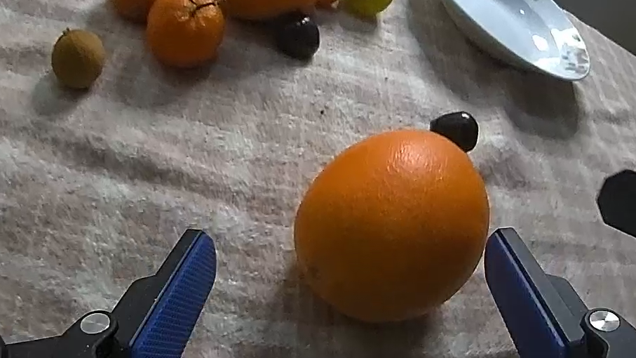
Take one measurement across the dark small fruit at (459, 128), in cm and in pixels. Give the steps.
Real span: about 2.4 cm
Edge pixels: (441, 116), (477, 139)
Span in the image = sqrt((477 - 441)^2 + (139 - 116)^2) = 43 px
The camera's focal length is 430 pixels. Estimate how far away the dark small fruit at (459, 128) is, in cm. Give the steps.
Depth = focal length * real span / span in the image = 430 * 2.4 / 43 = 24.0 cm
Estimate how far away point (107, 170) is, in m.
0.15
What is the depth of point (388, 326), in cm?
16.3
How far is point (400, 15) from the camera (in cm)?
31.3
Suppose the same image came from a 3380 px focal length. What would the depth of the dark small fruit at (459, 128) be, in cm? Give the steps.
Depth = focal length * real span / span in the image = 3380 * 2.4 / 43 = 188.7 cm
